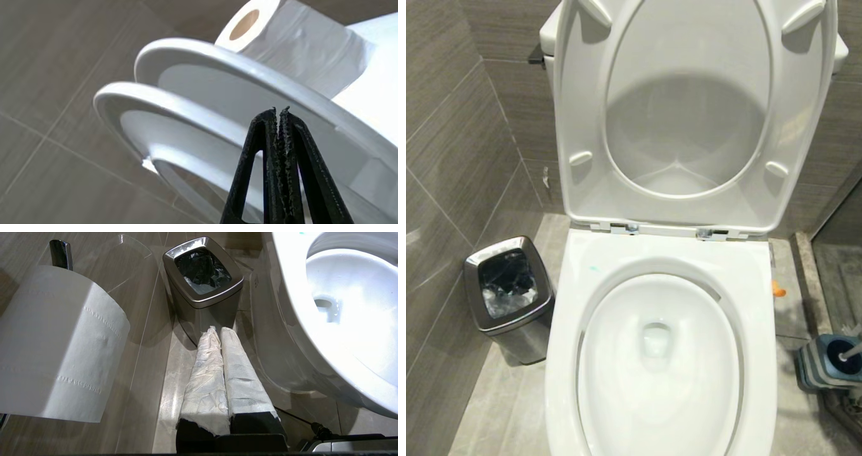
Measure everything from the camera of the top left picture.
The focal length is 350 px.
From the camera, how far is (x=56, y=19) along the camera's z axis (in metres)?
0.702

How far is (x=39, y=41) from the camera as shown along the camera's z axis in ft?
2.257

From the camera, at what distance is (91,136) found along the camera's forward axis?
72.0 centimetres

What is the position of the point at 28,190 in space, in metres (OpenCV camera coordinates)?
(-0.314, 0.147, 0.669)

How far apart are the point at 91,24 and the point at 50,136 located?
0.233 m

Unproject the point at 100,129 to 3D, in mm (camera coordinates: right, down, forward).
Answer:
(-200, 39, 730)

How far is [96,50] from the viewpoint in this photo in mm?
732

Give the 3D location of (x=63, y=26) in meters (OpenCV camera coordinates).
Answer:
(-0.257, -0.161, 0.707)

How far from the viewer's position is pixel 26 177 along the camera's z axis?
668 millimetres

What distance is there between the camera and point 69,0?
0.714 m

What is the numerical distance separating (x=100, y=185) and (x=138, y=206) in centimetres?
9.3

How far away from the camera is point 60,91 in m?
0.700

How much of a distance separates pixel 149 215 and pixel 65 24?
1.387ft

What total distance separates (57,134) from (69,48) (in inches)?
6.56

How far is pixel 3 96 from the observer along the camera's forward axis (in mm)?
660

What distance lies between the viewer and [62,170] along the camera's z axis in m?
0.695

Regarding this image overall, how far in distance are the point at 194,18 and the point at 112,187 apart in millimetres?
382

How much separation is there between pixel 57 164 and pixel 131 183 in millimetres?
148
